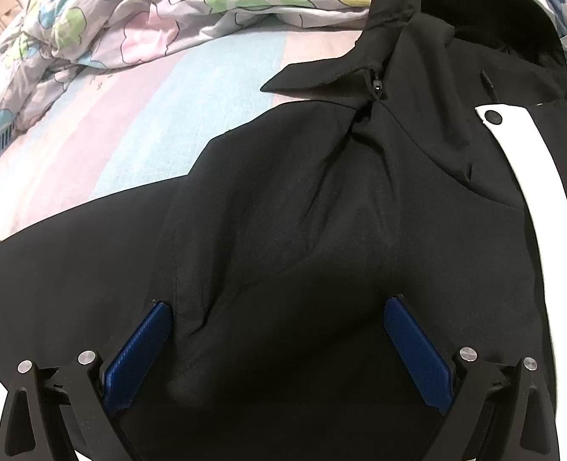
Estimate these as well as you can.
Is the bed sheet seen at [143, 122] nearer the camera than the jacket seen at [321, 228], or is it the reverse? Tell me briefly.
It looks like the jacket is nearer.
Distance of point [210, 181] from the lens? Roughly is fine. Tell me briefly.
The camera is 11 cm from point [210, 181].
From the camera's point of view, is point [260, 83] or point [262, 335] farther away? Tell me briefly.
It would be point [260, 83].
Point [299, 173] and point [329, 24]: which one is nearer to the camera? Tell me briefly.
That would be point [299, 173].
